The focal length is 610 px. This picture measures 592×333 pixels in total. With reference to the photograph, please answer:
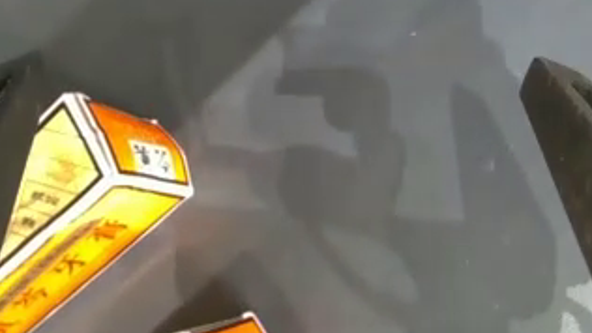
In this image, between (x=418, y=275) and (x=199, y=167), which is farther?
(x=199, y=167)

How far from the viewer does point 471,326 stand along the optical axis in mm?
181

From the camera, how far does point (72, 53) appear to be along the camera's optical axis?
0.258m

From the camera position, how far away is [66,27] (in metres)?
0.260

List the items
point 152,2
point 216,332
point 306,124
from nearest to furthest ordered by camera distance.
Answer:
point 216,332, point 306,124, point 152,2

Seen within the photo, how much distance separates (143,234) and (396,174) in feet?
0.316

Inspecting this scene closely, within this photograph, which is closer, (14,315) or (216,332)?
(216,332)

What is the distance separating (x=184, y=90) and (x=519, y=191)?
125 millimetres

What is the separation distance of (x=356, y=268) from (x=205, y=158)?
0.227ft

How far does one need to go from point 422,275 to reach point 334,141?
51mm

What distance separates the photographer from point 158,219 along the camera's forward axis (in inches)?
8.86

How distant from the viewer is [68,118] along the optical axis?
0.192m

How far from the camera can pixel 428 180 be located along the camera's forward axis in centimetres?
19.2

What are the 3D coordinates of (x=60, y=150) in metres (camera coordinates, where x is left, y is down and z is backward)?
(0.077, -0.005, -0.193)

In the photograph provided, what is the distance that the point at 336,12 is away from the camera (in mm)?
214

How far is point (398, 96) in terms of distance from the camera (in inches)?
7.89

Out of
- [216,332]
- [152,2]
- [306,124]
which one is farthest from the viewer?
[152,2]

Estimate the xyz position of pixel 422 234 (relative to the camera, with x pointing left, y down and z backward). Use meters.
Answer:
(-0.037, 0.020, -0.191)

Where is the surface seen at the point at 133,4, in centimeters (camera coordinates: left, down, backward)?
(6.9, -6.9, -24.9)

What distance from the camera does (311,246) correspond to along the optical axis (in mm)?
205

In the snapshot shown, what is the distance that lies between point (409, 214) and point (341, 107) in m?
0.042

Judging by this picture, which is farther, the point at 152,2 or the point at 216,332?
the point at 152,2

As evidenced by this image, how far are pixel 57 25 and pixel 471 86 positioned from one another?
0.180m
